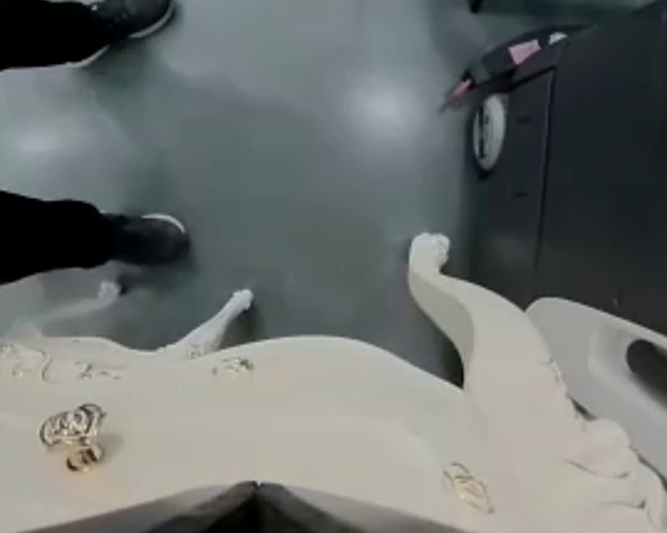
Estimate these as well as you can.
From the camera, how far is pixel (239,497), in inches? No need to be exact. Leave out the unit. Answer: 4
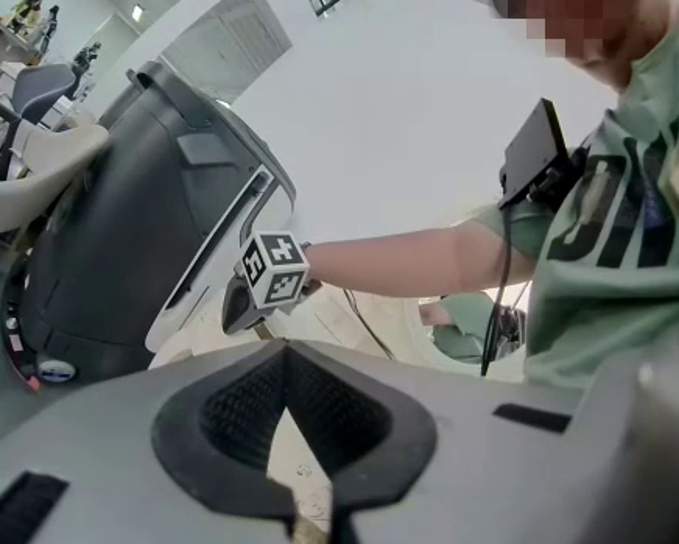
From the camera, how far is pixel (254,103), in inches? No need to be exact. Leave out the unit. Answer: 60
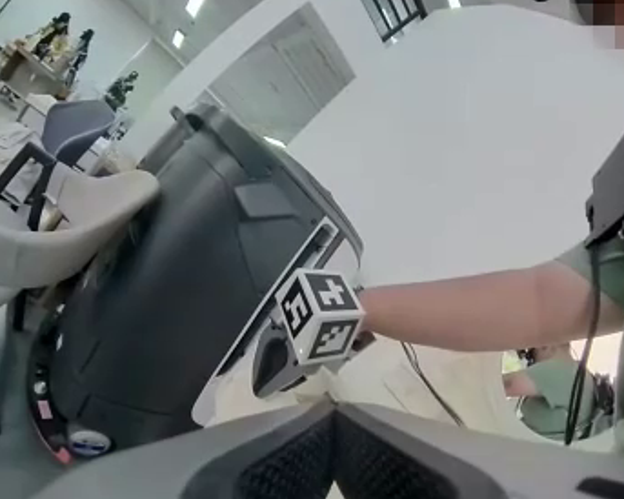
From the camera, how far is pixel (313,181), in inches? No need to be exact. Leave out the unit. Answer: 29
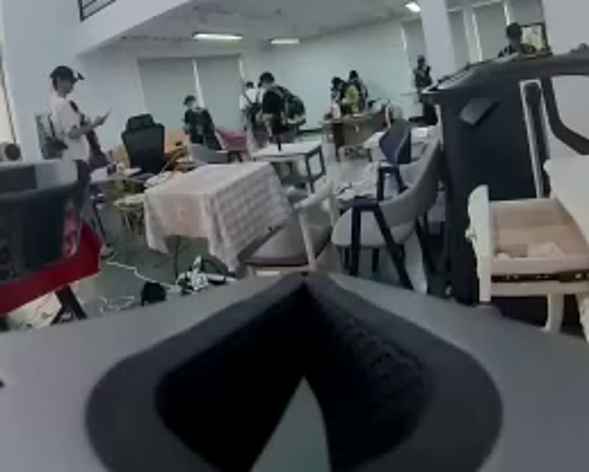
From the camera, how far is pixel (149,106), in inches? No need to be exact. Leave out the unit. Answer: 225
